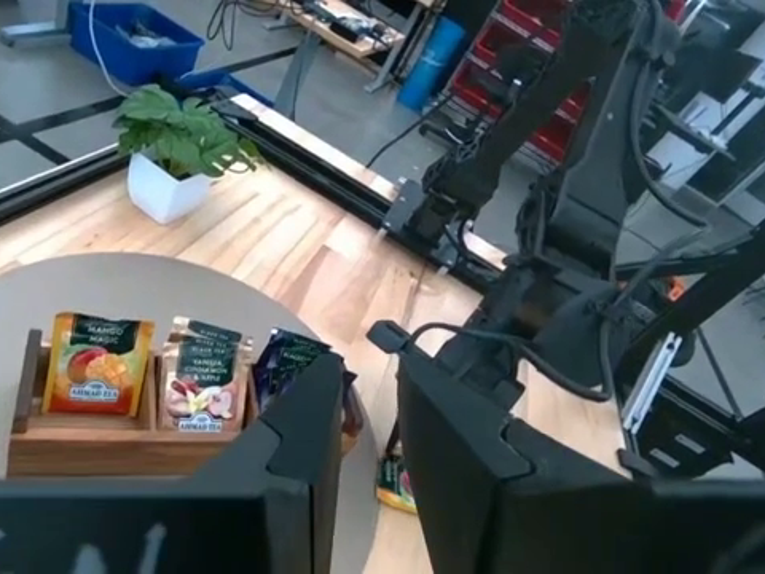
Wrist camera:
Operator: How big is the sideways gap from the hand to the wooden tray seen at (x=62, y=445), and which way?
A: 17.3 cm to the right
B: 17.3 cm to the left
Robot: B
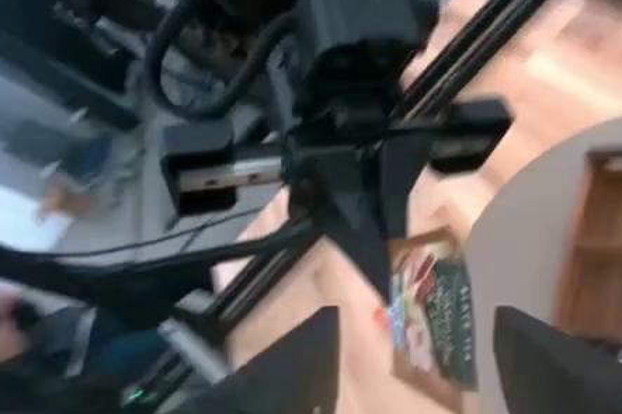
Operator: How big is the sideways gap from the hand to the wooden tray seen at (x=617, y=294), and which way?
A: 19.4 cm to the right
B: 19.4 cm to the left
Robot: A
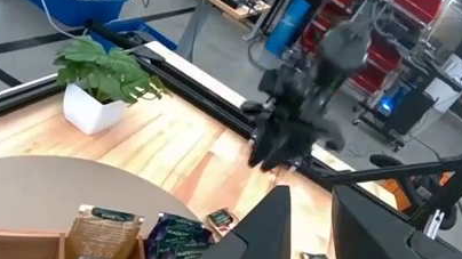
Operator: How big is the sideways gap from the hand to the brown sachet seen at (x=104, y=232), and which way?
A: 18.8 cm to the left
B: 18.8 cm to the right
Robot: A
